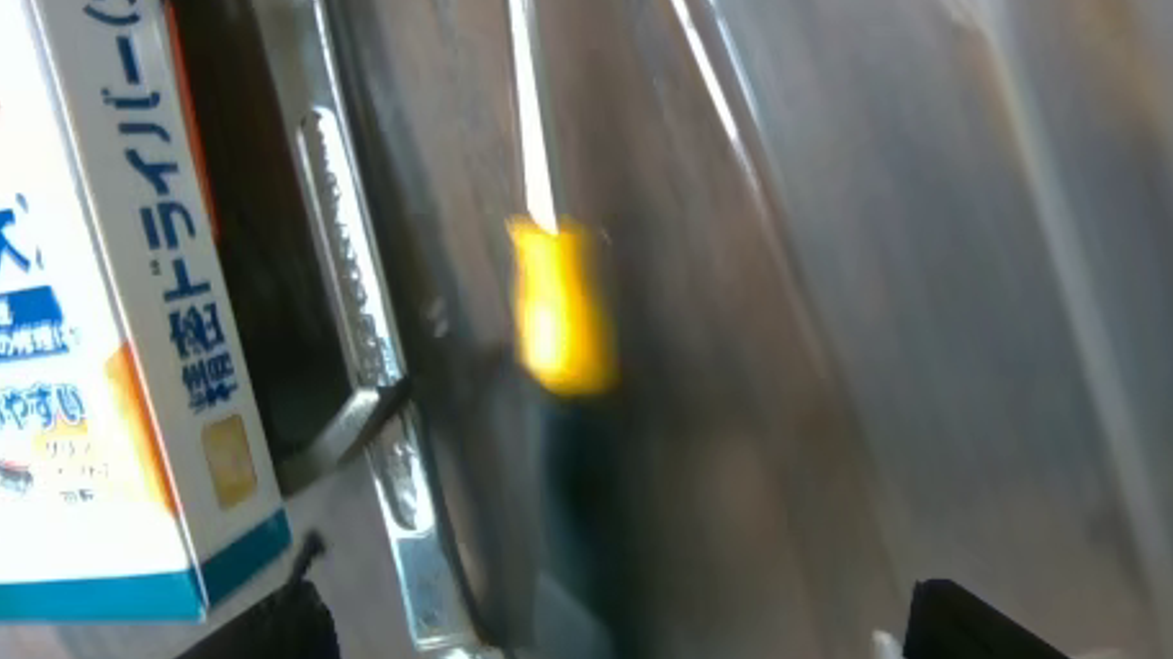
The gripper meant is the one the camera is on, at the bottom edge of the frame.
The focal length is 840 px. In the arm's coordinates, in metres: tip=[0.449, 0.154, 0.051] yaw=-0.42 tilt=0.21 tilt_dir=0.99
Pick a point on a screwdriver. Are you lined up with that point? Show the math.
Screwdriver: pixel (562, 323)
Spot straight below the gripper: (605, 456)
Gap right in the image ≈ -0.007 m
Gap up in the image ≈ 0.026 m
Image right, in the arm's axes = (cos(yaw), sin(yaw)) = (cos(-0.42), sin(-0.42)) = (0.913, -0.408)
Image up, in the arm's axes = (-sin(yaw), cos(yaw)) = (0.408, 0.913)
Move = gap right × image right + gap up × image up = -0.007 × (0.913, -0.408) + 0.026 × (0.408, 0.913) = (0.004, 0.027) m
Goal = tip + move = (0.449, 0.154) + (0.004, 0.027) = (0.453, 0.181) m
Distance to move = √(0.004² + 0.027²) = 0.027 m
Lined up (within 0.02 m)? 0.027 ≥ 0.02, so no
